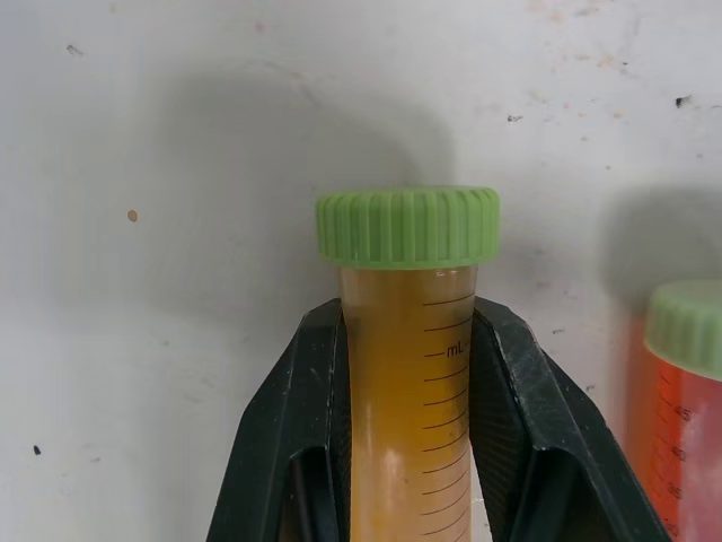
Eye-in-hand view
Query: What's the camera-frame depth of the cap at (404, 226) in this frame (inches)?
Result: 2.9
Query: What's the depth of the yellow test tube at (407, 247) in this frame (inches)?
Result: 2.9
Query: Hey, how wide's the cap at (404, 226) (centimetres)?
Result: 1.4
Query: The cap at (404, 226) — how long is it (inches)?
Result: 1.3
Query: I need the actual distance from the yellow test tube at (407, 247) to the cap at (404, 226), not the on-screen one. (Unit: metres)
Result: 0.004
